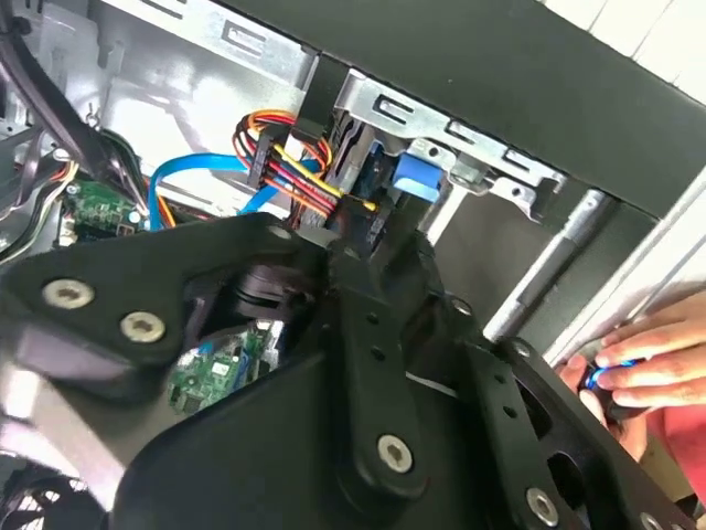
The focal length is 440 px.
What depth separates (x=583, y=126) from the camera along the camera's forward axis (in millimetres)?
135

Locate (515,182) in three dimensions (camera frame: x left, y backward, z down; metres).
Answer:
(-0.060, -0.159, -0.029)

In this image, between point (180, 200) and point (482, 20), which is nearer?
point (482, 20)

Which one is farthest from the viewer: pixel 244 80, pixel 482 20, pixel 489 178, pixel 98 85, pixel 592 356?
pixel 592 356

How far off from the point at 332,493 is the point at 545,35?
127mm

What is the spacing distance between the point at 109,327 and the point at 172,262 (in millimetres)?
21

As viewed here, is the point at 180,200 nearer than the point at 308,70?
No

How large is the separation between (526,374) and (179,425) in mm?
83

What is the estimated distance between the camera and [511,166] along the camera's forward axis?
0.477ft

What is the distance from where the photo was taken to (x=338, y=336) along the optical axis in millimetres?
85

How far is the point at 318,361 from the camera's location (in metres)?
0.08

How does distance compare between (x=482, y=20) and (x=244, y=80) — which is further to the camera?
(x=244, y=80)

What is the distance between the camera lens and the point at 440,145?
0.494 feet

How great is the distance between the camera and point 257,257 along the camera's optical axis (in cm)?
9.8

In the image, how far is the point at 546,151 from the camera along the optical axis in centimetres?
13.8

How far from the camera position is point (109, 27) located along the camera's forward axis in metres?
0.21

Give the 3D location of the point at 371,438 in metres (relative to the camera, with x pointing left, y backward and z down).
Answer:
(-0.003, -0.063, 0.025)

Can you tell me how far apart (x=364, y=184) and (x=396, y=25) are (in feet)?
0.20

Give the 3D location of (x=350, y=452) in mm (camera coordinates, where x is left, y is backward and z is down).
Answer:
(0, -61, 26)

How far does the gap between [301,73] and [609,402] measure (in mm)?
401

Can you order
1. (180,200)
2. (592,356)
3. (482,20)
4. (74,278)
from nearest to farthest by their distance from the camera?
1. (74,278)
2. (482,20)
3. (180,200)
4. (592,356)

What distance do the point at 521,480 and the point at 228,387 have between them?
366 millimetres

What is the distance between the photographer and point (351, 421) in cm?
6.5
